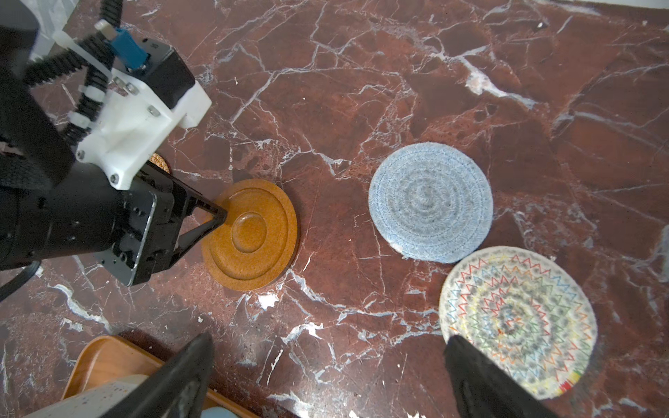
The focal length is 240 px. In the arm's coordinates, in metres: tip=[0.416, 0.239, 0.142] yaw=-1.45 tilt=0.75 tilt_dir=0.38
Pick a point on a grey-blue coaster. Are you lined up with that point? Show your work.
Grey-blue coaster: pixel (430, 195)
Going straight down, the gripper lands at: (356, 306)
Gap right in the image ≈ 0.073 m
Gap up in the image ≈ 0.092 m
Image right, in the arm's axes = (cos(yaw), sin(yaw)) = (cos(-1.45), sin(-1.45)) = (0.121, -0.993)
Image up, in the arm's axes = (-sin(yaw), cos(yaw)) = (0.993, 0.121)
Move = gap right × image right + gap up × image up = 0.073 × (0.121, -0.993) + 0.092 × (0.993, 0.121) = (0.100, -0.061) m
Target = tip + move = (0.416, 0.239) + (0.100, -0.061) = (0.516, 0.178) m
Length of the move = √(0.100² + (-0.061)²) = 0.117 m
Lined up (within 0.02 m)? 0.117 ≥ 0.02, so no
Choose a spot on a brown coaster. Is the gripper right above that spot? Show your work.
Brown coaster: pixel (249, 248)
Going straight down, the gripper lands at: (356, 306)
Gap right in the image ≈ -0.108 m
Gap up in the image ≈ 0.051 m
Image right, in the arm's axes = (cos(yaw), sin(yaw)) = (cos(-1.45), sin(-1.45)) = (0.121, -0.993)
Image up, in the arm's axes = (-sin(yaw), cos(yaw)) = (0.993, 0.121)
Move = gap right × image right + gap up × image up = -0.108 × (0.121, -0.993) + 0.051 × (0.993, 0.121) = (0.038, 0.113) m
Target = tip + move = (0.416, 0.239) + (0.038, 0.113) = (0.454, 0.352) m
Length of the move = √(0.038² + 0.113²) = 0.119 m
Lined up (within 0.02 m)? 0.119 ≥ 0.02, so no
